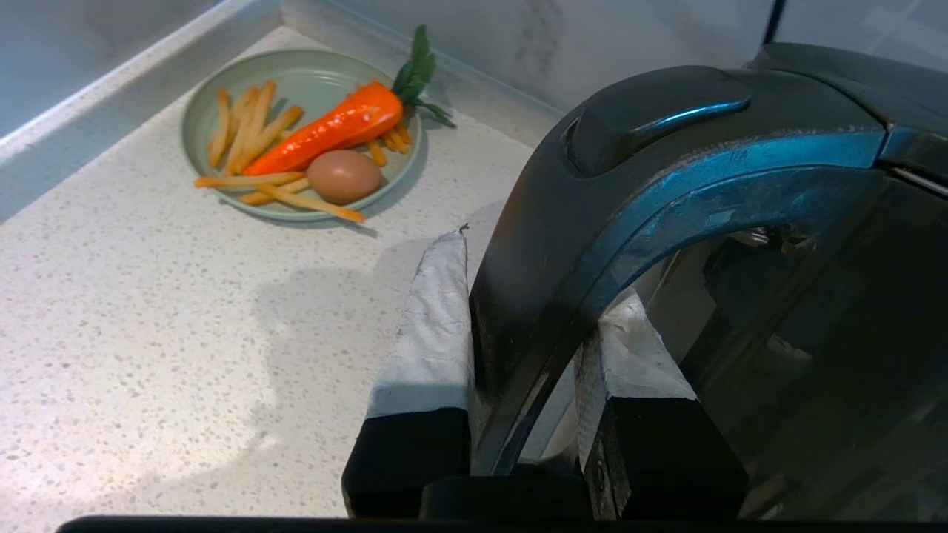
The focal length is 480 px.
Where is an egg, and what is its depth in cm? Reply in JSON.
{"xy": [344, 172], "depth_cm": 39.0}
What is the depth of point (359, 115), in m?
0.414
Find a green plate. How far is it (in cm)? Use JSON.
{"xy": [317, 75], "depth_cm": 46.4}
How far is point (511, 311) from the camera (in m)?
0.103
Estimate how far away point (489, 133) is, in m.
0.481
